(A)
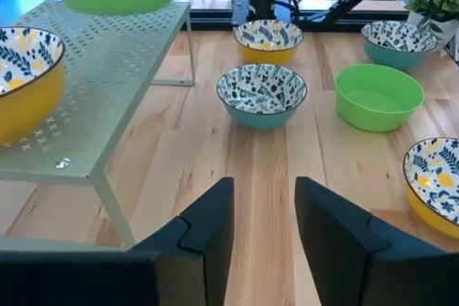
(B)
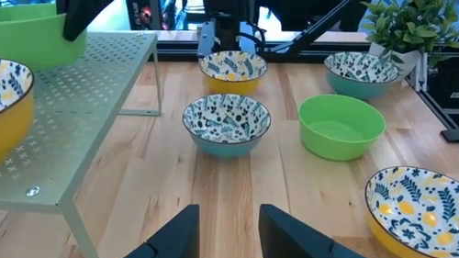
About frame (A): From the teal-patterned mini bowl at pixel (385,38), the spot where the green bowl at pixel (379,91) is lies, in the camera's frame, 2.0 inches to the left, 4.5 inches down and 3.4 inches back.
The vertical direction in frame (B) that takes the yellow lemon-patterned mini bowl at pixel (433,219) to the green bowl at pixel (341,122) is up.
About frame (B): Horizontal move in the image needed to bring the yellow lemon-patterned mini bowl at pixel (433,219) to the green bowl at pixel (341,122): left.
